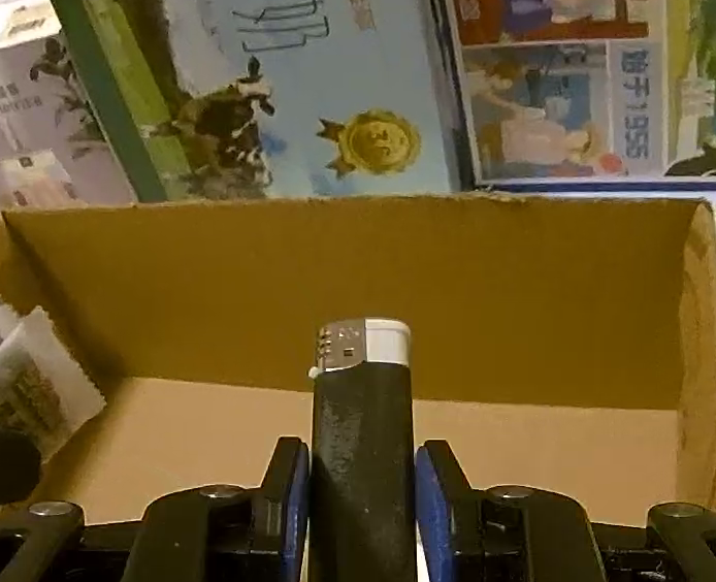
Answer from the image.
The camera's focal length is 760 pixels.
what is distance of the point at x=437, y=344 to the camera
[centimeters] 35.1 cm
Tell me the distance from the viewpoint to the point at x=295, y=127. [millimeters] 438 mm
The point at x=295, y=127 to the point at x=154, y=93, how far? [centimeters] 8.6 cm
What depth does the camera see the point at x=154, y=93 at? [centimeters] 42.9 cm
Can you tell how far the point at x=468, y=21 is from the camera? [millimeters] 418 mm
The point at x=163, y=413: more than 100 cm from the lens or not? no
